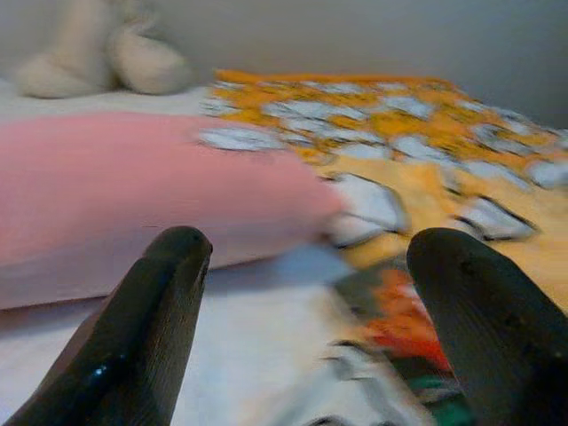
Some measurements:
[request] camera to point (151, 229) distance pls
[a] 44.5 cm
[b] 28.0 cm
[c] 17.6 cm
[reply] [b] 28.0 cm
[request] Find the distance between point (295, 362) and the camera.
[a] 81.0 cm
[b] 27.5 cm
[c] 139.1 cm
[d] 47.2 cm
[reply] [b] 27.5 cm
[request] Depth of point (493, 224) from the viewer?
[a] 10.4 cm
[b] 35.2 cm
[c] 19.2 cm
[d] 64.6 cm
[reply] [b] 35.2 cm
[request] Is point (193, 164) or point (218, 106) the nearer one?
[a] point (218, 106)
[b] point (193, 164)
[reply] [b] point (193, 164)
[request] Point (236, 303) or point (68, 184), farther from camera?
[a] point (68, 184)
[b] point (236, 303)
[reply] [b] point (236, 303)
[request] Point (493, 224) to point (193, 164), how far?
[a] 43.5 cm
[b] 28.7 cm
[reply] [b] 28.7 cm
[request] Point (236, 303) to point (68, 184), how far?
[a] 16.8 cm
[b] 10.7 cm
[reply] [a] 16.8 cm
